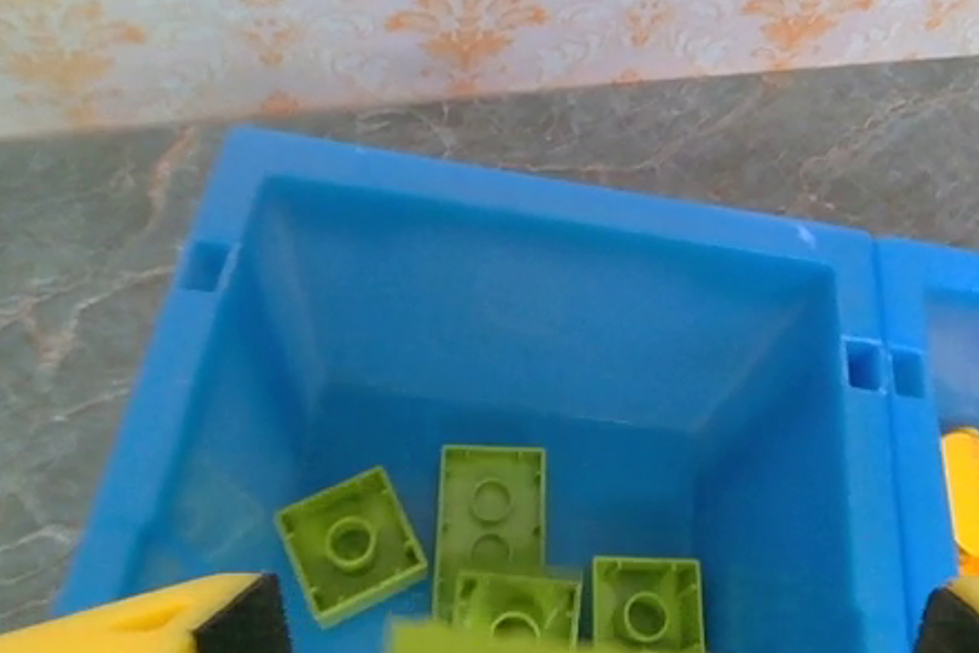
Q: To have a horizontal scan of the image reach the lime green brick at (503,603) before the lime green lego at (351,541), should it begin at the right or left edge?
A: right
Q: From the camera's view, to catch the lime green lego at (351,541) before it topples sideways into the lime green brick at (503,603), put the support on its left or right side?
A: right
